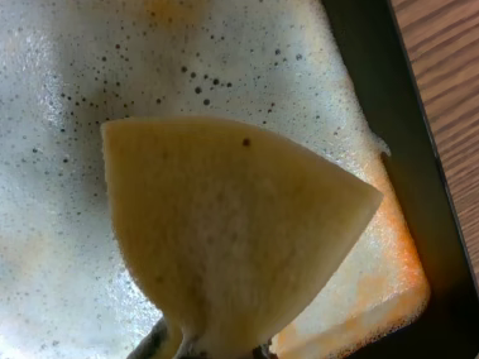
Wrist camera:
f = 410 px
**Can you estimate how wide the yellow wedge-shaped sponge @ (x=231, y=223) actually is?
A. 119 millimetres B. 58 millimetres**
B

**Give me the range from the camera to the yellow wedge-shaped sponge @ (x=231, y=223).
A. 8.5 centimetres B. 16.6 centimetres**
A

